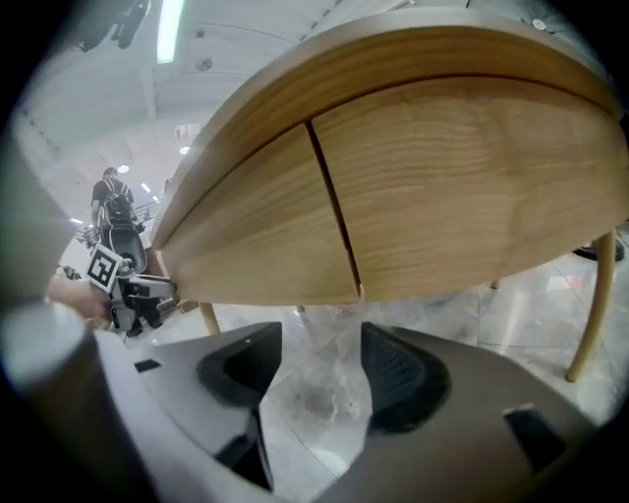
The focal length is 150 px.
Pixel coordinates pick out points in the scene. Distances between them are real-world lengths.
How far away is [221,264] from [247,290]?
0.04 m

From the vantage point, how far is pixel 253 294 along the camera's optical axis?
14.0cm

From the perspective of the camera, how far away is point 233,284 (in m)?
0.15

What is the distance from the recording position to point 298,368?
0.37m

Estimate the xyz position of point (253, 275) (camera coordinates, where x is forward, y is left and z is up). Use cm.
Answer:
(13.2, 6.5, -2.5)

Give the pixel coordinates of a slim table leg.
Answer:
[598,307]

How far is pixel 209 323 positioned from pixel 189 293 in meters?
0.14

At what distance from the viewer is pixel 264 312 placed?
746mm

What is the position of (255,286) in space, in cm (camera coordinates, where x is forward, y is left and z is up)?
(13.6, 6.5, -3.6)

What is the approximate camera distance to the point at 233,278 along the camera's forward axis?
147 mm

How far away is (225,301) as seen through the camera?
0.17 m

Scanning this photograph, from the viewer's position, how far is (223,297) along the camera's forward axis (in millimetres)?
167

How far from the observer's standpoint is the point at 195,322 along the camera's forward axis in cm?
83.0
